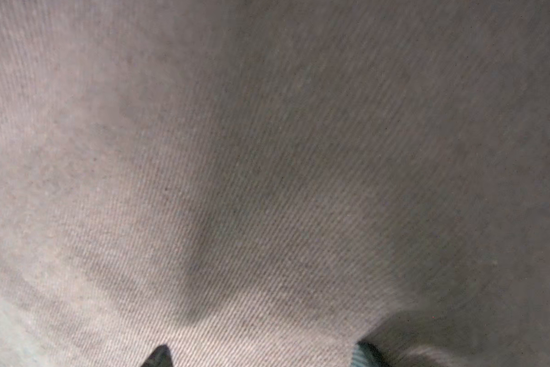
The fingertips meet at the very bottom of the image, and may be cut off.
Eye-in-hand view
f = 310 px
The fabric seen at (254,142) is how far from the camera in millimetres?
83
